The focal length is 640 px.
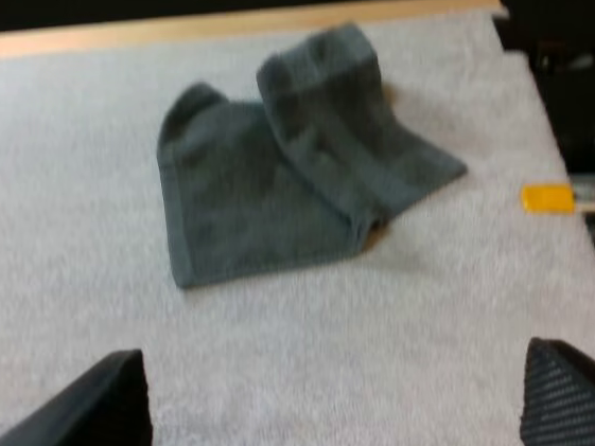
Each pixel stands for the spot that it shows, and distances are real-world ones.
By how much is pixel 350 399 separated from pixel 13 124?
0.448 metres

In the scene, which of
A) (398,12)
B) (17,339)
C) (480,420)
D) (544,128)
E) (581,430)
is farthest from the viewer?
(398,12)

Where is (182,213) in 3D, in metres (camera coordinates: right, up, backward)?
(-0.086, 0.007, -0.488)

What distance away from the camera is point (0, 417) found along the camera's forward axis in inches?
15.37

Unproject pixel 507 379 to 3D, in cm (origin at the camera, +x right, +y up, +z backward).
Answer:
(11.9, -8.9, -36.4)

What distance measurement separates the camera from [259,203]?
477 millimetres

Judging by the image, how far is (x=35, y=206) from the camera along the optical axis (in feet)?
1.762

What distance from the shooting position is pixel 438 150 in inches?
19.81

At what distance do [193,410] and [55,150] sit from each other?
0.319m

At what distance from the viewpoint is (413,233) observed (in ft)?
1.486

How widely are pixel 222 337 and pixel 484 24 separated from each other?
0.416 metres

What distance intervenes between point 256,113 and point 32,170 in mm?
213

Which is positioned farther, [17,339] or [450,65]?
[450,65]

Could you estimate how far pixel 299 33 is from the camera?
675 millimetres

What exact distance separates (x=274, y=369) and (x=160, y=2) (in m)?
0.946

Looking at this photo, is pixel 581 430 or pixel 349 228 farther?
pixel 349 228

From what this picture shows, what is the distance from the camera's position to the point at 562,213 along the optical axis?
1.471 feet

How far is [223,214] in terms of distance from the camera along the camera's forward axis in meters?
0.478

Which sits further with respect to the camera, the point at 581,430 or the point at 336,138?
the point at 336,138

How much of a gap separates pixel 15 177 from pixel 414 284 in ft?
1.191

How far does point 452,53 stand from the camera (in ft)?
1.990

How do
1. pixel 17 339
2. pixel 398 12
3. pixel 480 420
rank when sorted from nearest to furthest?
pixel 480 420 → pixel 17 339 → pixel 398 12

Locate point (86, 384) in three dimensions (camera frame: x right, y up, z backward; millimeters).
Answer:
(-30, -23, -93)
